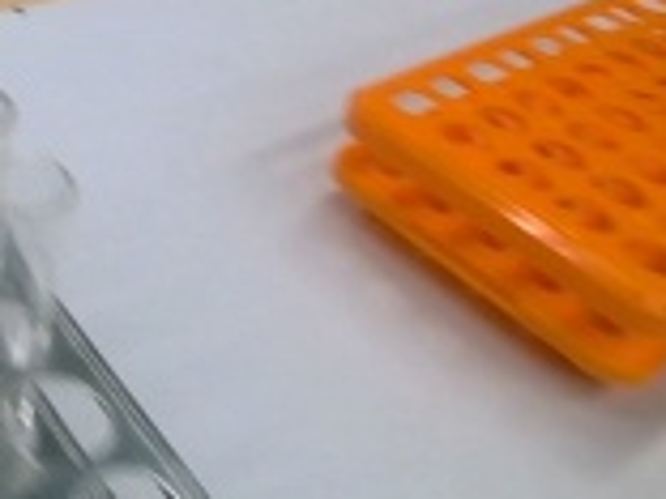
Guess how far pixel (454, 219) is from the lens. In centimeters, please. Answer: About 32.1 cm
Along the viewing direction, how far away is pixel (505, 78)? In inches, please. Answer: About 14.2 in
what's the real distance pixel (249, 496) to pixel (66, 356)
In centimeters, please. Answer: About 9.3 cm
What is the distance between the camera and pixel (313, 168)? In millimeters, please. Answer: About 369 mm
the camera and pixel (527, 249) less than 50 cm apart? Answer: Yes
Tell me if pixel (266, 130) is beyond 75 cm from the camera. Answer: No
